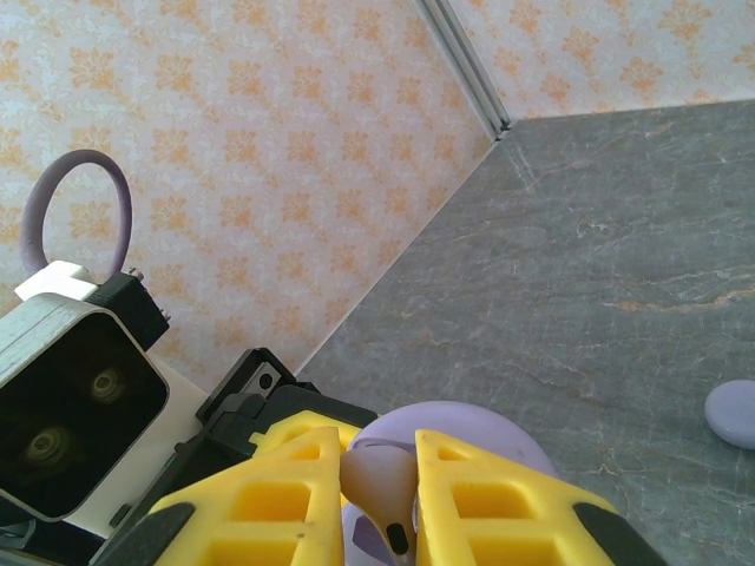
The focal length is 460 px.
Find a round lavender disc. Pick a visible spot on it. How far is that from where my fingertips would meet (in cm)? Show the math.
Where the fingertips would meet: at (384, 452), depth ≈ 9.3 cm
Round lavender disc: at (729, 403), depth ≈ 32.4 cm
Ahead = object depth - fingertip depth = 32.4 - 9.3 = 23.1 cm
Right of the fingertips ≈ 24.6 cm
Down from the fingertips ≈ 5.3 cm
Total distance = √(ahead² + right² + down²) = √(23.1² + 24.6² + 5.3²) = 34.2 cm
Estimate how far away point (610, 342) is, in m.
0.432
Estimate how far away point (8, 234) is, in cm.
55.5
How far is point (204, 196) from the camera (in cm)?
66.3
